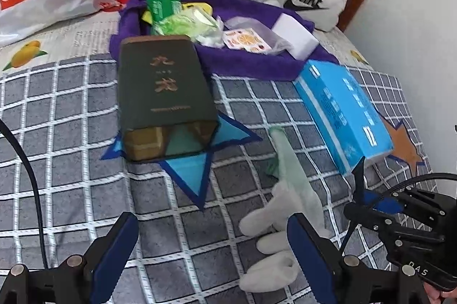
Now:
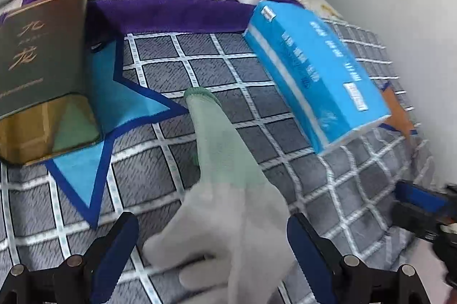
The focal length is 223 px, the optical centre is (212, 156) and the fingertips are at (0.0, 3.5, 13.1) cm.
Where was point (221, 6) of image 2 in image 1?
[282, 62]
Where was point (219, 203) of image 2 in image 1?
[289, 200]
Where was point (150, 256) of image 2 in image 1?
[243, 229]
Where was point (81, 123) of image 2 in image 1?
[189, 139]
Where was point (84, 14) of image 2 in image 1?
[198, 59]
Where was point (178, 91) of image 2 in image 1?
[254, 124]
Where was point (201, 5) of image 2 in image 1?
[269, 61]
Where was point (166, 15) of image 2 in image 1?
[243, 65]
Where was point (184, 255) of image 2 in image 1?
[261, 229]
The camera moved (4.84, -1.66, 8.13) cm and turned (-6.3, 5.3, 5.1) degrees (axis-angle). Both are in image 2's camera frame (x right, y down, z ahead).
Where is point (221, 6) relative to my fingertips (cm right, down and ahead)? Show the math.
In image 1: (282, 62)
Lens distortion: too large to triangulate
Depth ≈ 18.5 cm
Right of the camera ≈ 0.9 cm
Down from the camera ≈ -15.1 cm
Offset = (right, down, depth) - fingertips = (0.9, -15.1, 18.5) - (0.0, 3.5, 13.1) = (0.9, -18.6, 5.4) cm
Between the fingers? no
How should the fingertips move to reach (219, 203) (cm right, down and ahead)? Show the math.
In image 1: (289, 200)
Lens distortion: too large to triangulate
Depth ≈ 11.7 cm
Right of the camera = (x - centre x) * depth / focal length = (219 - 212) * 11.7 / 223 = 0.4 cm
Down from the camera = (y - centre y) * depth / focal length = (203 - 156) * 11.7 / 223 = 2.5 cm
Offset = (right, down, depth) - fingertips = (0.4, 2.5, 11.7) - (0.0, 3.5, 13.1) = (0.4, -1.0, -1.4) cm
Between the fingers? maybe
